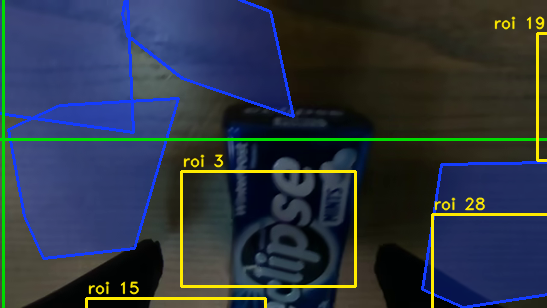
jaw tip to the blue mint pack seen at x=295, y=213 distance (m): 0.03
